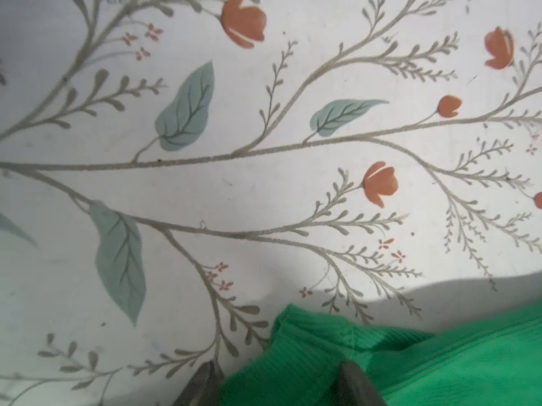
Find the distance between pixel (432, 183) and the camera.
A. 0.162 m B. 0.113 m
B.
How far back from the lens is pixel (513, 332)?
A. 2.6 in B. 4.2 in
B.
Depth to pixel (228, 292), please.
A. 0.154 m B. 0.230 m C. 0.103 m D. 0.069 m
C.
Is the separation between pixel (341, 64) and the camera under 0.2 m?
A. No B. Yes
B.
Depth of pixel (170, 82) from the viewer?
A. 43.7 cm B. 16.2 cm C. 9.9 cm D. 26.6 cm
C.
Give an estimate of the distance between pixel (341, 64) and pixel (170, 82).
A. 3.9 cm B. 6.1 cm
B.
